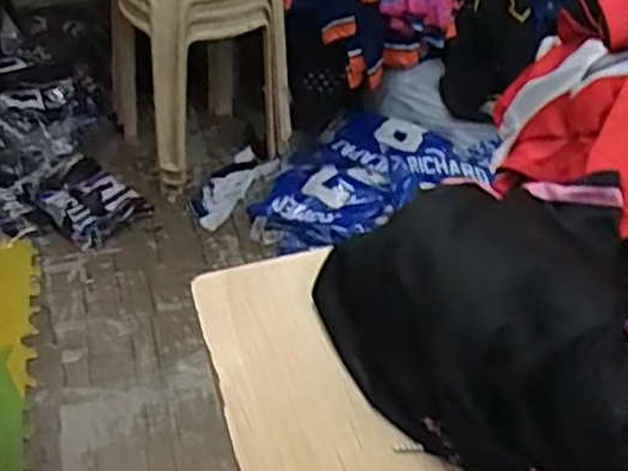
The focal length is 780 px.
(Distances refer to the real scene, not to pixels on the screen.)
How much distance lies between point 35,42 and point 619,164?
6.219 ft

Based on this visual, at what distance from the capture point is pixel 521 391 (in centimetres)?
48.0

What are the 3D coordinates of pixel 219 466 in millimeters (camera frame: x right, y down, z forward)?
(-155, 378, 1248)

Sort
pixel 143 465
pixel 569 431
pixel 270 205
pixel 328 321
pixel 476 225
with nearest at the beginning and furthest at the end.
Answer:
pixel 569 431 < pixel 476 225 < pixel 328 321 < pixel 143 465 < pixel 270 205

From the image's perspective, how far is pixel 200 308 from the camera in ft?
2.025

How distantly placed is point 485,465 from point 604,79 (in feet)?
1.114

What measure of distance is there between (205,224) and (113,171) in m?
0.252

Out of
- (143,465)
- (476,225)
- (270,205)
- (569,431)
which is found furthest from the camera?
(270,205)

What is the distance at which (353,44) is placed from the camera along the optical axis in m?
1.778

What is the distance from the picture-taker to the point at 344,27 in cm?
174.8

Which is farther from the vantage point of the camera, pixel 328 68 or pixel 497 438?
pixel 328 68

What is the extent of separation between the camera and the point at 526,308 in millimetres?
484

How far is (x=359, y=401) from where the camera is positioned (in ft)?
1.829

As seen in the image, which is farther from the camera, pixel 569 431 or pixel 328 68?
pixel 328 68

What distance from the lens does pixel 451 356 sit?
1.648 ft

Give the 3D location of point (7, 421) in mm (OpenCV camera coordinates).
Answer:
(-544, 330, 1341)

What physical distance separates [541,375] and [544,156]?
0.900 ft

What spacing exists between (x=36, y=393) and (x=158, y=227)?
51.4 centimetres

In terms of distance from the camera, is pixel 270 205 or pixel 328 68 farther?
pixel 328 68

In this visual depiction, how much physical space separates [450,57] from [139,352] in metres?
1.010

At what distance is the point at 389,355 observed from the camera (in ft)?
1.796

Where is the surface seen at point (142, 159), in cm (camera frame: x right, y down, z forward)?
(-41.2, -18.0, 185.5)

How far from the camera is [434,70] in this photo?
1.888 m
